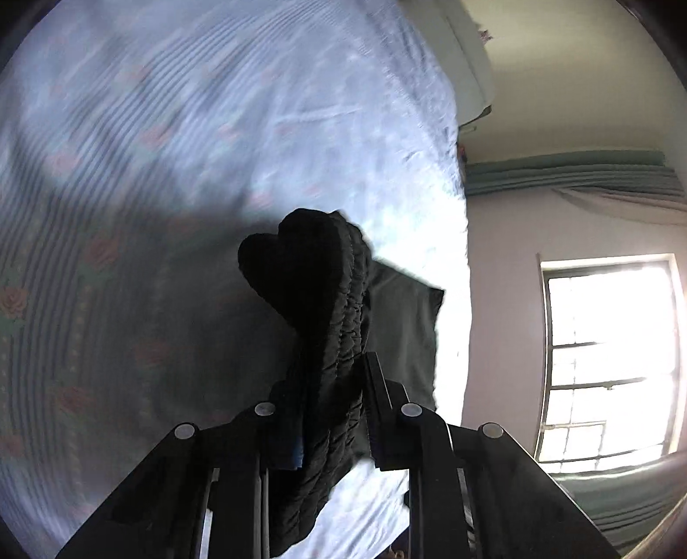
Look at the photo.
[request] If I'm looking through this camera, how far away is the surface at (308, 170)?
A. 41.6 centimeters B. 24.8 centimeters
[reply] B.
[request] Camera distance of the surface at (257, 300)?
A. 10.2 centimeters B. 19.1 centimeters C. 5.4 centimeters D. 35.8 centimeters
[reply] B.
[request] Is the camera more than 18 centimeters away from the surface at (281, 282)?
A. Yes B. No
[reply] B.
[request] What's the distance to the surface at (221, 354) from the camera position?
A. 16.1 centimeters B. 7.9 centimeters
[reply] A.
[request] Work out which of the surface at (139, 232) and the surface at (506, 97) is closer to the camera.
A. the surface at (139, 232) B. the surface at (506, 97)
[reply] A.
[request] The surface at (336, 77) — depth?
A. 14.3 centimeters B. 30.6 centimeters
[reply] B.
